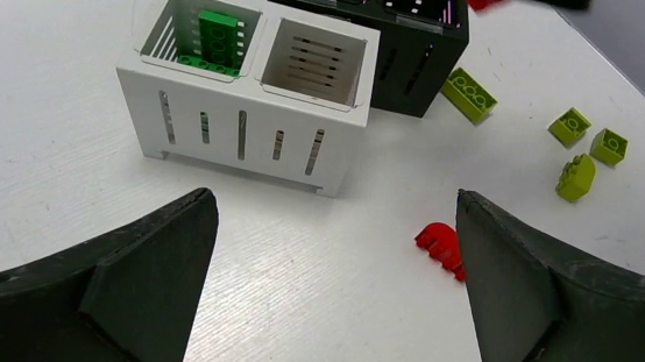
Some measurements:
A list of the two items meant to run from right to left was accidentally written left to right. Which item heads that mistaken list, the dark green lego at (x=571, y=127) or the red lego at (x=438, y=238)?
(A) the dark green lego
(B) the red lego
B
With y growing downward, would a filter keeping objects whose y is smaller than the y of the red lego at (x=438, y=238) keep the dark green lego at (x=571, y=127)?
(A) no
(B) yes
B
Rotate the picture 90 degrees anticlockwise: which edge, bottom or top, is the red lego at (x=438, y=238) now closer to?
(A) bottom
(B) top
B
